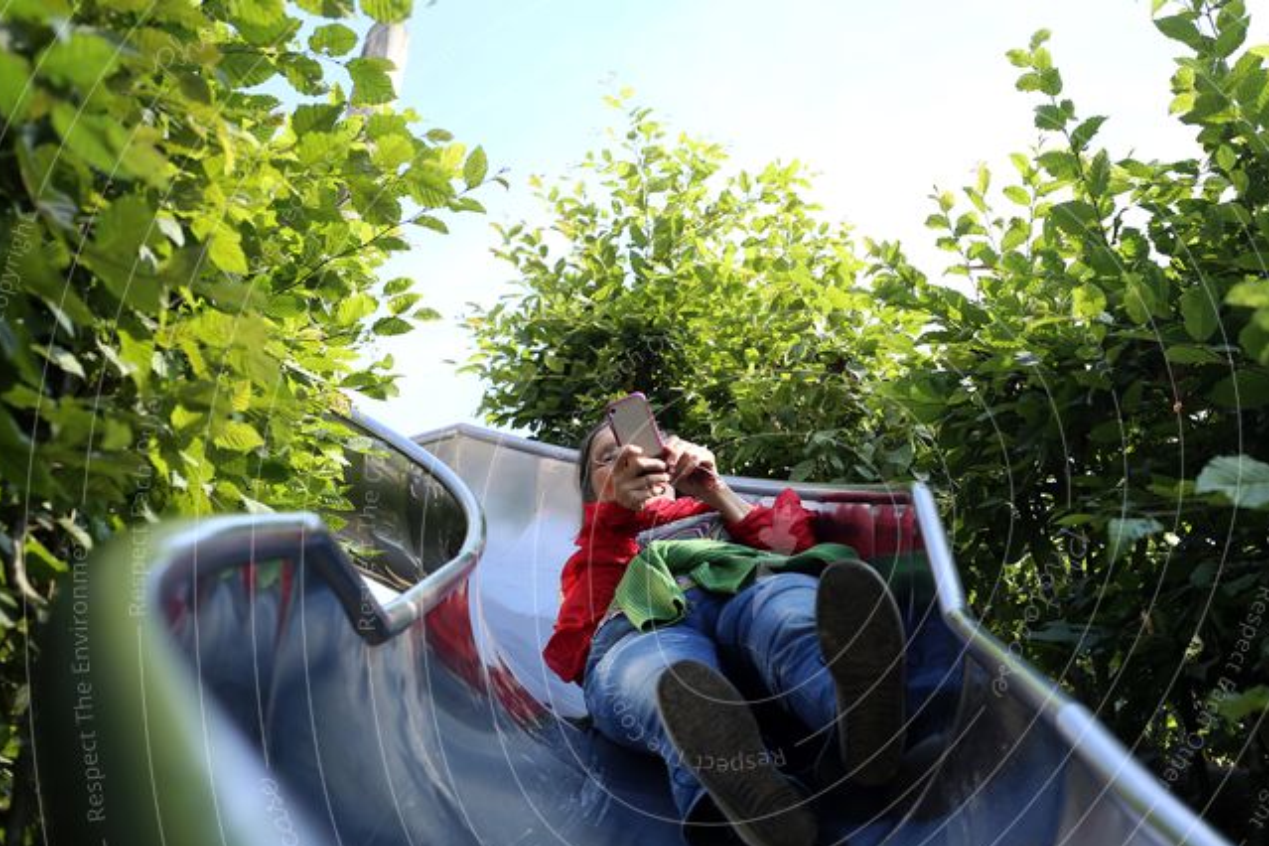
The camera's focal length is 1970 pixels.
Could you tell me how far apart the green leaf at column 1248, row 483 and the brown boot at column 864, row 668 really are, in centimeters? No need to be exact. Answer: 73 centimeters
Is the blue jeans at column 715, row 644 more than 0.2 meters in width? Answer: yes
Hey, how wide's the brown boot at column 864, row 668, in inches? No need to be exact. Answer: 4 inches
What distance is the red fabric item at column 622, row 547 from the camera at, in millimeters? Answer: 3329 millimeters
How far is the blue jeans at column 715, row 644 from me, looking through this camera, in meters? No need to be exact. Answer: 2.95 meters
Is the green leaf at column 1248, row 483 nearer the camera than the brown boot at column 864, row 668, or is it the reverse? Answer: the green leaf
